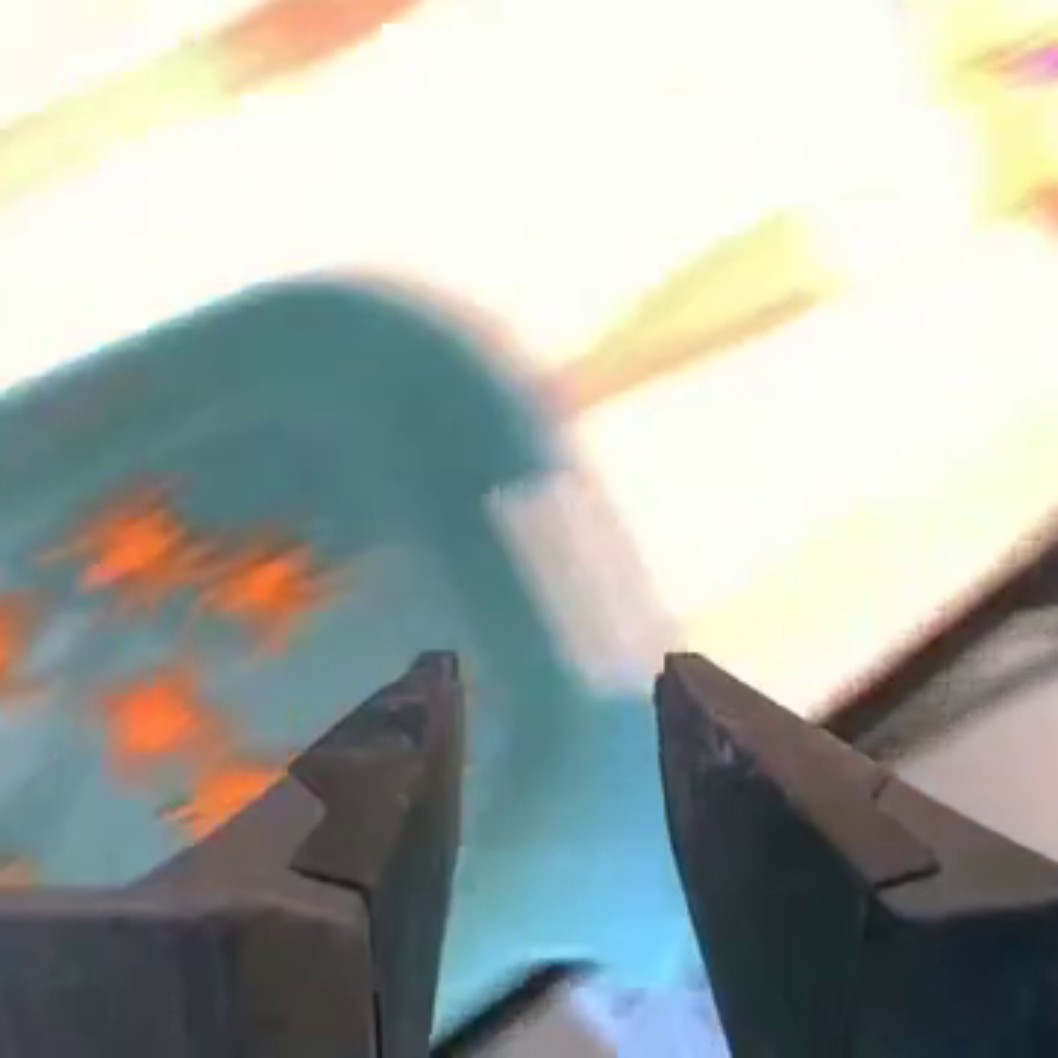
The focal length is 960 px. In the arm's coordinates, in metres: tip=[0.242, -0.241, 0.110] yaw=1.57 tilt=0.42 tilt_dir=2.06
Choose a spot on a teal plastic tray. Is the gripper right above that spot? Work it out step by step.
Teal plastic tray: pixel (124, 504)
Where the gripper would land: (340, 546)
Offset right in the picture ≈ -0.046 m
Offset up in the picture ≈ 0.013 m
Picture right, in the arm's axes = (cos(yaw), sin(yaw)) = (cos(1.57), sin(1.57)) = (0.001, 1.000)
Picture up, in the arm's axes = (-sin(yaw), cos(yaw)) = (-1.000, 0.001)
Move = offset right × picture right + offset up × picture up = -0.046 × (0.001, 1.000) + 0.013 × (-1.000, 0.001) = (-0.013, -0.046) m
Goal = tip + move = (0.242, -0.241) + (-0.013, -0.046) = (0.229, -0.287) m
Distance to move = √((-0.013)² + (-0.046)²) = 0.048 m
Lined up (within 0.02 m)? 0.048 ≥ 0.02, so no
